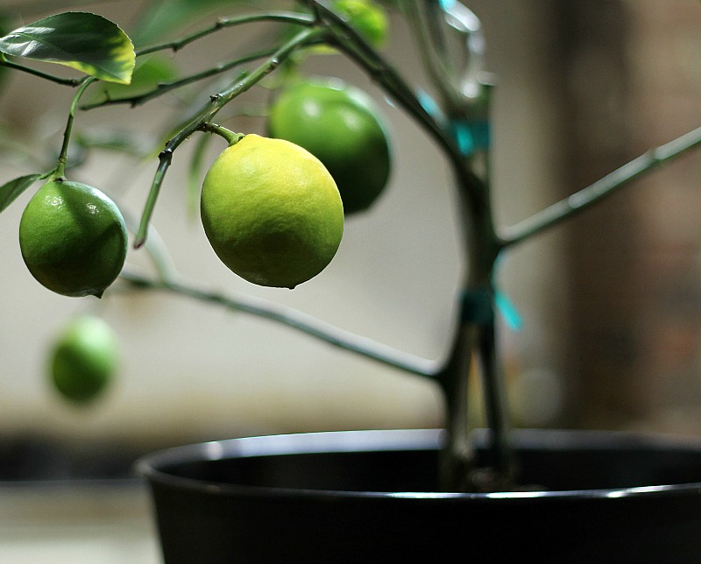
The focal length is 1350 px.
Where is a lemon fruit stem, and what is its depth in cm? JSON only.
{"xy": [211, 112], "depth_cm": 49.7}
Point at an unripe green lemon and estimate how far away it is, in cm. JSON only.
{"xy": [271, 211], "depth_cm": 48.4}
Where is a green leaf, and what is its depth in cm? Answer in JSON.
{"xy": [138, 80], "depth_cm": 78.9}
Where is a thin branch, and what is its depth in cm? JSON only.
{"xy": [296, 324], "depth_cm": 69.4}
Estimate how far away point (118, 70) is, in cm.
50.1
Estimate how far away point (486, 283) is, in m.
0.703
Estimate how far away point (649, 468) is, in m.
0.726
